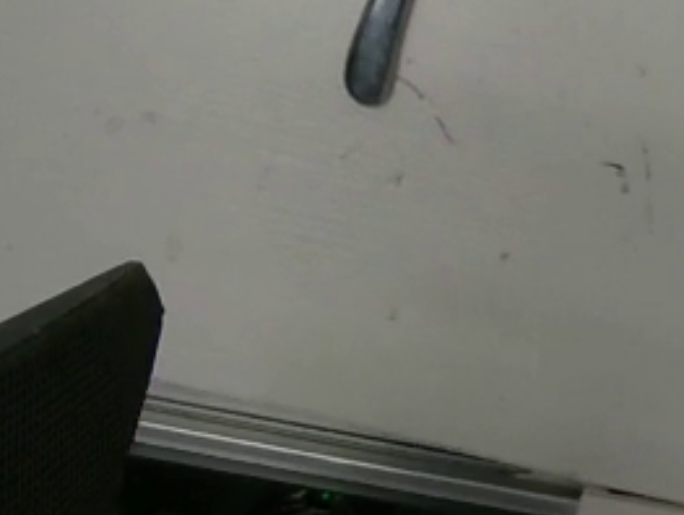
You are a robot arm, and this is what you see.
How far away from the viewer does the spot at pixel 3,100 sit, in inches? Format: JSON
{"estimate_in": 16.6}
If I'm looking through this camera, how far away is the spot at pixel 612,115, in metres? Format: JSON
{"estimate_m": 0.375}
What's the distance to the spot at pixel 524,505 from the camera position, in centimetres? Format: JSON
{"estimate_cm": 42.5}
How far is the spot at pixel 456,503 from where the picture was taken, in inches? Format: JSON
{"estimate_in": 16.9}
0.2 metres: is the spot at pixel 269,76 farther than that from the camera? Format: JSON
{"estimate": true}
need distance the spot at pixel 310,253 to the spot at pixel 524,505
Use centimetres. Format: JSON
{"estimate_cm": 13.7}
